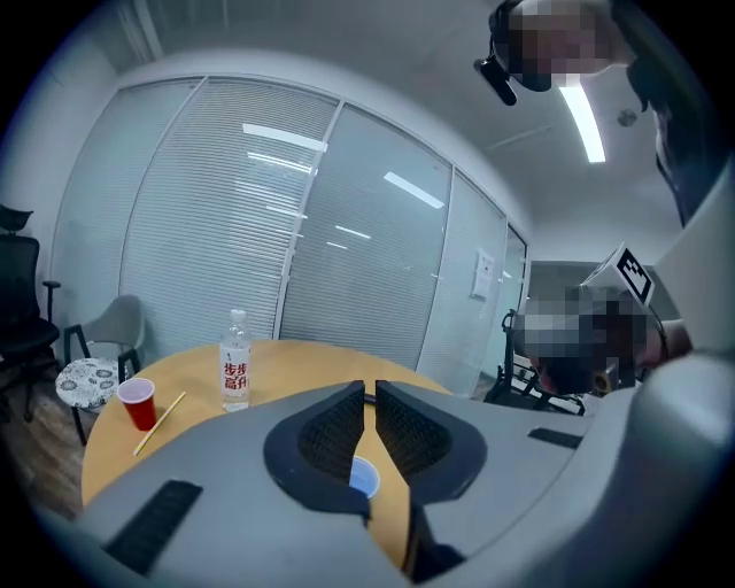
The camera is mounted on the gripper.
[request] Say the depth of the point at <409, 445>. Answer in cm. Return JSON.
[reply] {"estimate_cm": 6.7}
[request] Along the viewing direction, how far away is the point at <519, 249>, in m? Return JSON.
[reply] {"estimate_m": 1.953}
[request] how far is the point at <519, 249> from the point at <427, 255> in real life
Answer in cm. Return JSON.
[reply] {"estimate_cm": 188.5}
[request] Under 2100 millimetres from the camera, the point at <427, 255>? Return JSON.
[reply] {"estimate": true}
